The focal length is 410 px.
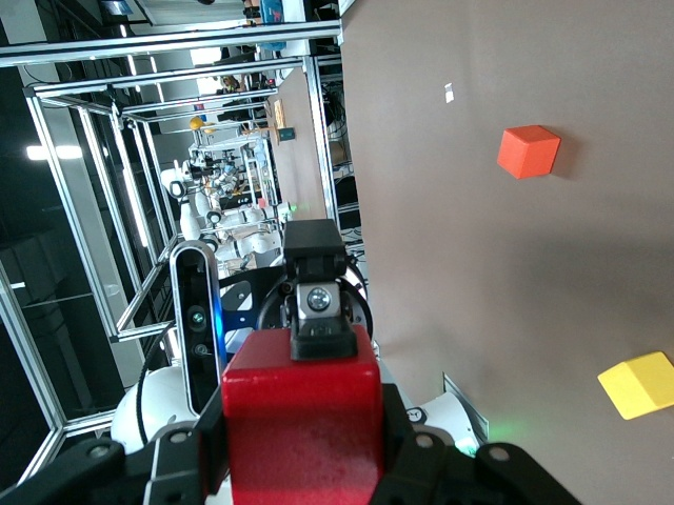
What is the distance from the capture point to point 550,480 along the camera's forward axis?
95mm

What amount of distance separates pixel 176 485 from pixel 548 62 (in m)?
0.570

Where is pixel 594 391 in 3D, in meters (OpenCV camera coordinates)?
(0.334, 0.181, 0.529)

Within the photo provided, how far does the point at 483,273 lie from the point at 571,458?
1.026 ft

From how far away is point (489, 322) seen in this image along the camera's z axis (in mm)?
752

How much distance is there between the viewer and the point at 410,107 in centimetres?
88.9

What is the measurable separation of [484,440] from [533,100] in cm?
68.8

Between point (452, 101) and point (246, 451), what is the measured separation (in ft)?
2.347

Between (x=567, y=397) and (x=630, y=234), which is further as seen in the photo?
(x=567, y=397)

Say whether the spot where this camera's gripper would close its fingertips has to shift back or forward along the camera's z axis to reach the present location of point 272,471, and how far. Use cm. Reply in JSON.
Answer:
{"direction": "back", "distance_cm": 3.7}

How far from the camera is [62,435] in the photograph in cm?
139.1

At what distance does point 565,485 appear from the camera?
2.062 feet

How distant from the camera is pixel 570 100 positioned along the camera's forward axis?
1.545 feet

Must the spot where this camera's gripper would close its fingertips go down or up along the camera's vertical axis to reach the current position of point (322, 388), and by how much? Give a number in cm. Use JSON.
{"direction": "up", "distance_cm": 1.8}

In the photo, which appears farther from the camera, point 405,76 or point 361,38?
point 361,38

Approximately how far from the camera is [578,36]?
0.443m

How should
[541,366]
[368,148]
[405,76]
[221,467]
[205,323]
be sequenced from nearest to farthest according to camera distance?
[221,467] < [205,323] < [541,366] < [405,76] < [368,148]

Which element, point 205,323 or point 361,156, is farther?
point 361,156

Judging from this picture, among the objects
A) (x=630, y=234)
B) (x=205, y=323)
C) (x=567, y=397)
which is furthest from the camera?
(x=567, y=397)

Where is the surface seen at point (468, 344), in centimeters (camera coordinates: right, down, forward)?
(26.9, 18.9, 85.1)

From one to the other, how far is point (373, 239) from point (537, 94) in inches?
34.30

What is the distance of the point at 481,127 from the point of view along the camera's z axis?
650 millimetres

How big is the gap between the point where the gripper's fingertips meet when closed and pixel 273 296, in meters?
0.067

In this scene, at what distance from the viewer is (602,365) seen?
506 mm

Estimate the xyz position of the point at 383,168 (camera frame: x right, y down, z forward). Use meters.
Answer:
(0.122, -0.236, 1.124)

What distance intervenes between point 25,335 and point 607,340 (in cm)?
156.1

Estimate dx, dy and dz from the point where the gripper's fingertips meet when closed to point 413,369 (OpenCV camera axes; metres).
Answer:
(0.234, 0.291, 1.070)
